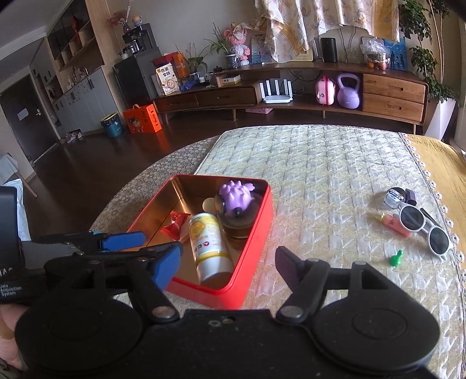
The z-distance from the camera to the green pawn is 21.9 cm.
The z-distance from the camera to the long wooden sideboard is 105.3 cm.
The z-distance from the camera to the purple spiky toy is 29.7 cm.
